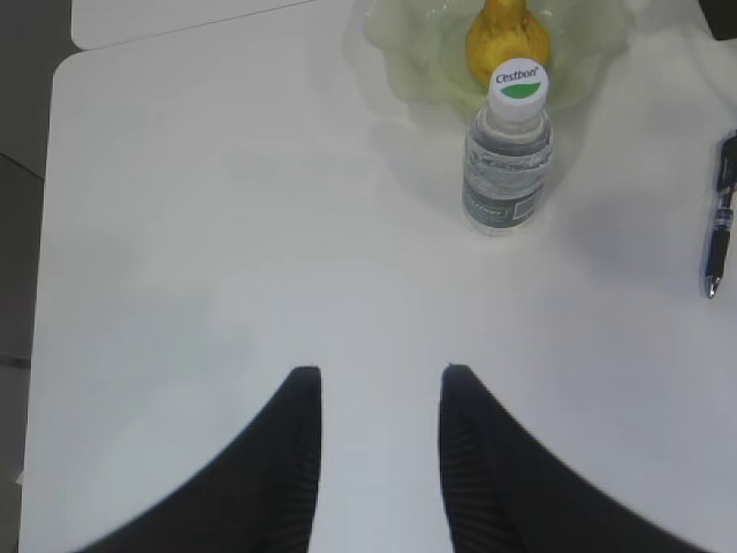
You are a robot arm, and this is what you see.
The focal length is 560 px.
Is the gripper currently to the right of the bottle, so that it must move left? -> no
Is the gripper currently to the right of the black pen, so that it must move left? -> no
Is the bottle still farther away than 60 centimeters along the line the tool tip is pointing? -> no
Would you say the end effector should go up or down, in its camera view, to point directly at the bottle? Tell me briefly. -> I'd say up.
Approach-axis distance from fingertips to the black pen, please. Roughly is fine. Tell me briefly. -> It's 34 centimeters.
